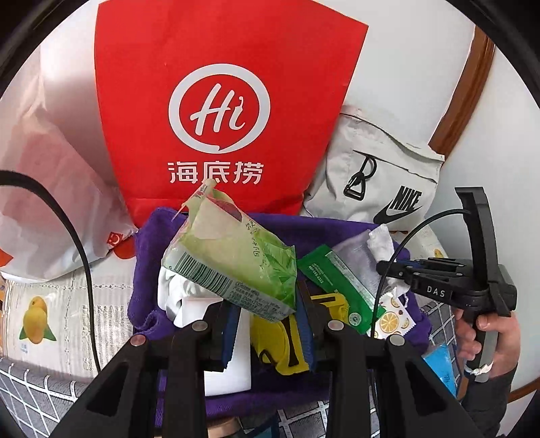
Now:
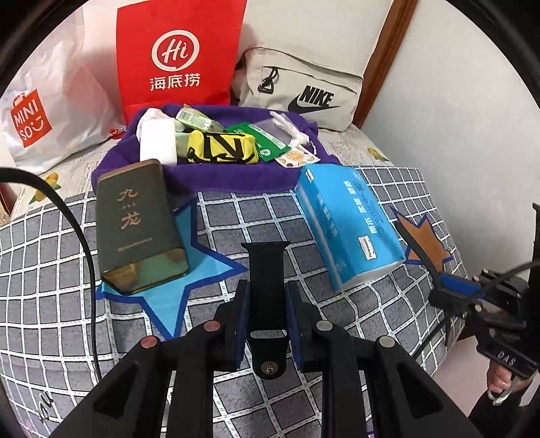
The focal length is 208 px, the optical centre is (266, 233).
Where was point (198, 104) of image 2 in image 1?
[254, 212]
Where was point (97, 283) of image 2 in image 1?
out of view
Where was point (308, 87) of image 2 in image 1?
[402, 188]
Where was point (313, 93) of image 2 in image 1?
[404, 196]
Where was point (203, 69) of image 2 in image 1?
[271, 157]
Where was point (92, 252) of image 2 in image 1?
out of view
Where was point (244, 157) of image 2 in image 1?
hidden
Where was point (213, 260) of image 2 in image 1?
out of view
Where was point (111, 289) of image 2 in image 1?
out of view
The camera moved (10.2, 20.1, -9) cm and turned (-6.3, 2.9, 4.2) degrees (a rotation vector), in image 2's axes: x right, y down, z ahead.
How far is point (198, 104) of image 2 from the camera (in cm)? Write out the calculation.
Match in image 1: (254, 212)
Lens distortion: too large to triangulate
Depth by eye: about 33.2 cm
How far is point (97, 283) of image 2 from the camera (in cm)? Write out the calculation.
Match in image 1: out of view, so can't triangulate
Depth by eye: about 16.1 cm
